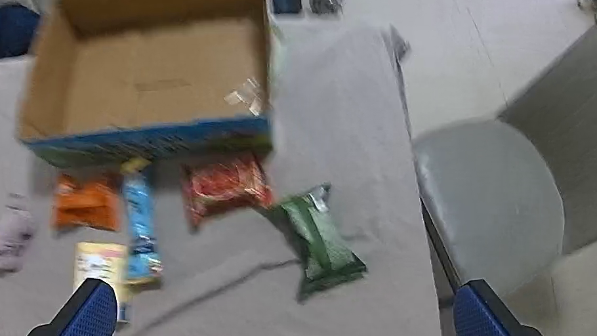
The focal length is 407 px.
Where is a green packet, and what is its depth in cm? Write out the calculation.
Pixel: (318, 238)
Opposite edges: (294, 195), (335, 286)
Apparent span = sqrt((335 - 294)^2 + (286 - 195)^2) = 100 px
Physical span ≈ 12.1 cm
Depth = focal length * physical span / apparent span = 407 * 12.1 / 100 = 49.2 cm
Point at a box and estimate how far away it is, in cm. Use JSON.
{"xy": [151, 62], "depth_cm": 58.1}
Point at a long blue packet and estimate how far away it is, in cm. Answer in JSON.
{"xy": [142, 233], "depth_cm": 46.8}
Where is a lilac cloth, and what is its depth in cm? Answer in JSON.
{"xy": [8, 238], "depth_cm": 45.4}
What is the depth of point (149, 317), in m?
0.448
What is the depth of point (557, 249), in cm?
74.8
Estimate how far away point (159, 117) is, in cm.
54.8
